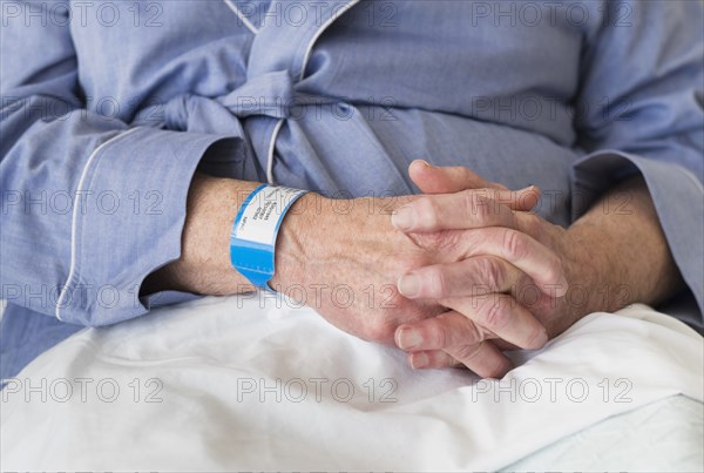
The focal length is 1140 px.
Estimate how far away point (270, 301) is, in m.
0.737
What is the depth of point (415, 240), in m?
0.714
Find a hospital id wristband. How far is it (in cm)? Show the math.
Position in the image: (259, 231)
Edge pixels: (246, 277), (272, 186)
Size in pixels = √((272 − 246)² + (277 − 186)²) = 95 px
Real size ≈ 6.0 cm
Distance = focal length × real size / size in pixels = 1140 × 6.0 / 95 = 72.0 cm
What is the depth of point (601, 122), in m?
0.960
